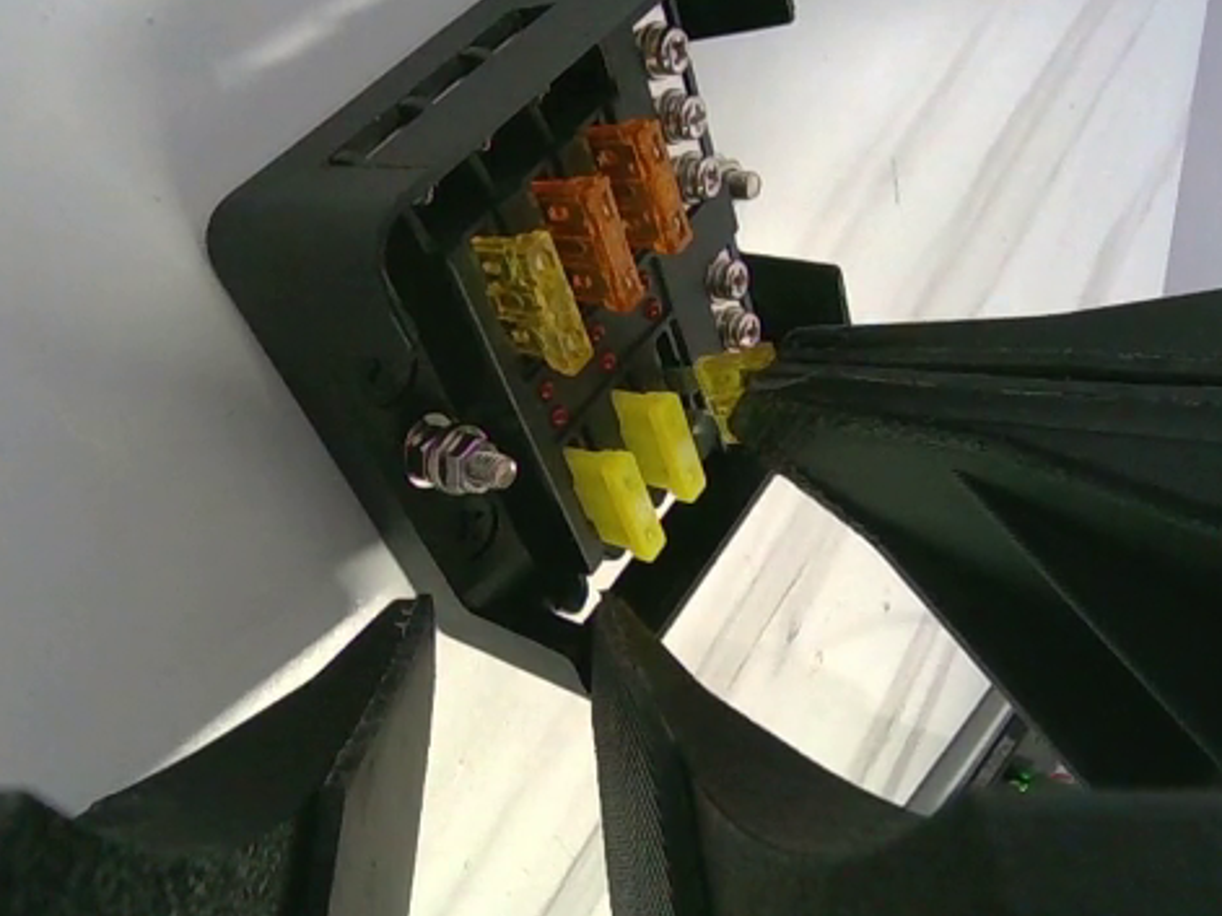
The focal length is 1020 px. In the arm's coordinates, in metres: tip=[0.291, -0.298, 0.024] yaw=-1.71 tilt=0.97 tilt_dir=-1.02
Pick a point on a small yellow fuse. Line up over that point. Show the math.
Small yellow fuse: pixel (525, 276)
Where the gripper would land: (467, 609)
Gap right in the image ≈ -0.004 m
Gap up in the image ≈ 0.050 m
Image right, in the arm's axes = (cos(yaw), sin(yaw)) = (cos(-1.71), sin(-1.71)) = (-0.139, -0.990)
Image up, in the arm's axes = (-sin(yaw), cos(yaw)) = (0.990, -0.139)
Move = gap right × image right + gap up × image up = -0.004 × (-0.139, -0.990) + 0.050 × (0.990, -0.139) = (0.050, -0.003) m
New position = tip + move = (0.291, -0.298) + (0.050, -0.003) = (0.341, -0.301) m
Length of the move = √(0.050² + (-0.003)²) = 0.050 m
Lined up to begin with (within 0.02 m)? 0.050 ≥ 0.02, so no
